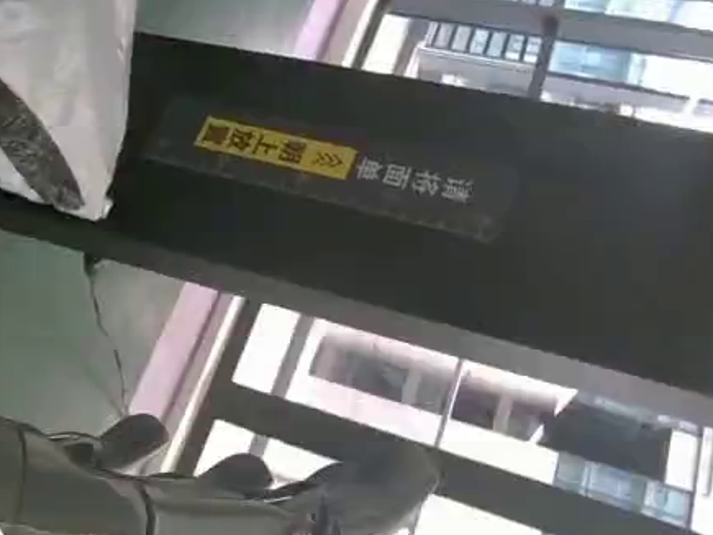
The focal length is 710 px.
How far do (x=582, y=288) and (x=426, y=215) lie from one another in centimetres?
7.5

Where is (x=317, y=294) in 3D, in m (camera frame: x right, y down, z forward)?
(-0.020, 0.013, 0.333)

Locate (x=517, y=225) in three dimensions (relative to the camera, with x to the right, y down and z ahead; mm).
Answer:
(71, -19, 338)

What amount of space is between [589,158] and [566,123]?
0.071ft

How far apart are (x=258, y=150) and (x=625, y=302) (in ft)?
0.604

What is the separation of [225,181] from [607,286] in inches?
7.18

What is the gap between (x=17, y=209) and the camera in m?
0.353

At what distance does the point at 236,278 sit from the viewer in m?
0.337

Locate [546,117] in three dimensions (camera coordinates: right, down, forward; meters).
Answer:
(0.090, -0.073, 0.363)

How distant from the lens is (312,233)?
339mm

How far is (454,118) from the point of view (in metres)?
0.364

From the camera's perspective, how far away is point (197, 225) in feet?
1.120

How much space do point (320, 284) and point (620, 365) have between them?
0.131 m

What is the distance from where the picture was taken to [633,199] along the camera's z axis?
341mm

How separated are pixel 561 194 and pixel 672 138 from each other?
60mm

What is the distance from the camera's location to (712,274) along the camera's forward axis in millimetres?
324

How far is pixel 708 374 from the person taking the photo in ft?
1.003

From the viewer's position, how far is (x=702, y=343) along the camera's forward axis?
1.021 feet
